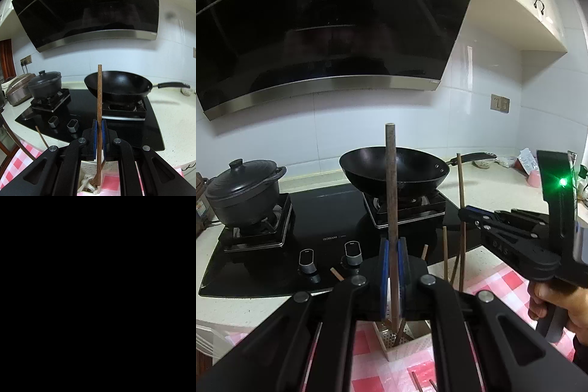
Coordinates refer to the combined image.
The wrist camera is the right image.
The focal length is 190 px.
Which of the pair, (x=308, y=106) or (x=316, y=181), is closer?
(x=308, y=106)

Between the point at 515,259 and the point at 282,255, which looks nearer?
the point at 515,259

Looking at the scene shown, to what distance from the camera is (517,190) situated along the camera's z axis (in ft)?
2.316

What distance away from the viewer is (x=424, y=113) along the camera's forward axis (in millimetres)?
766

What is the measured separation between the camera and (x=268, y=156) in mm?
627

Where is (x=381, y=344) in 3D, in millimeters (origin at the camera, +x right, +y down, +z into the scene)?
(-15, 205, 198)

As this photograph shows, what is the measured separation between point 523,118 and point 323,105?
1.180 metres

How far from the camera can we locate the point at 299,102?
22.80 inches

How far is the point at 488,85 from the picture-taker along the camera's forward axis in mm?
785

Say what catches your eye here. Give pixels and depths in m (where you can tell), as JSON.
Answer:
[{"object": "long round dark-brown wooden chopstick", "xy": [391, 193]}, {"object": "dark lidded pot", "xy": [243, 190], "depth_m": 0.322}, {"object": "red-and-white checked cloth", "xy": [509, 289], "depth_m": 0.391}, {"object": "black glass hob", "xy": [334, 229]}, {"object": "white perforated plastic utensil holder", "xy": [409, 341]}]

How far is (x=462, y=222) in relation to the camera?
0.792ft

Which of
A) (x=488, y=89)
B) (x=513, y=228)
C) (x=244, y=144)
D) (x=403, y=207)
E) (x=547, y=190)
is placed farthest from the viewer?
(x=488, y=89)

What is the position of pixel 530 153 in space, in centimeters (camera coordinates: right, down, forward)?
(80.3, -24.8, 84.6)

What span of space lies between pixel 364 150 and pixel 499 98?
86.0cm

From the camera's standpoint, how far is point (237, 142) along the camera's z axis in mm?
543

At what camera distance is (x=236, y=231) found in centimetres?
37.4

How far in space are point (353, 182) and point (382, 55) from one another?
0.417 metres

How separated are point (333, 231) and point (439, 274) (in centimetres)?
28.9
